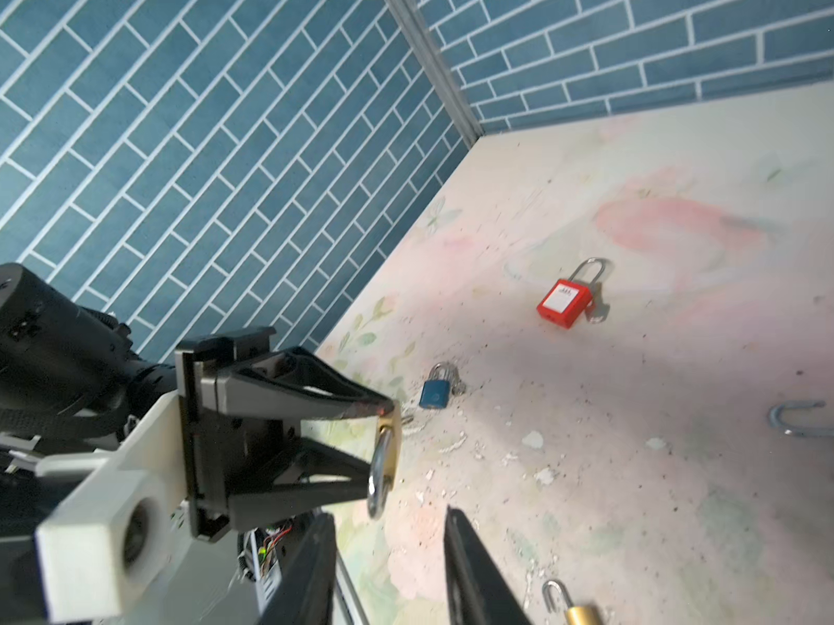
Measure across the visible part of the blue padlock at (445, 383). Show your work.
Actual size ≈ 6.5 cm
Endpoints: (433, 408), (454, 365)
Size in pixels = √((454 - 433)² + (408 - 365)²) = 48 px
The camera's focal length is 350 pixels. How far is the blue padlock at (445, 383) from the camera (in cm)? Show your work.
Depth = focal length × actual size / size in pixels = 350 × 6.5 / 48 = 47.4 cm
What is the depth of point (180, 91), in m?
0.570
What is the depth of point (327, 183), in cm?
72.5
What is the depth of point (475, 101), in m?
0.769
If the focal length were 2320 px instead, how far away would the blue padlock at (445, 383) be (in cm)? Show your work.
Depth = focal length × actual size / size in pixels = 2320 × 6.5 / 48 = 314.2 cm
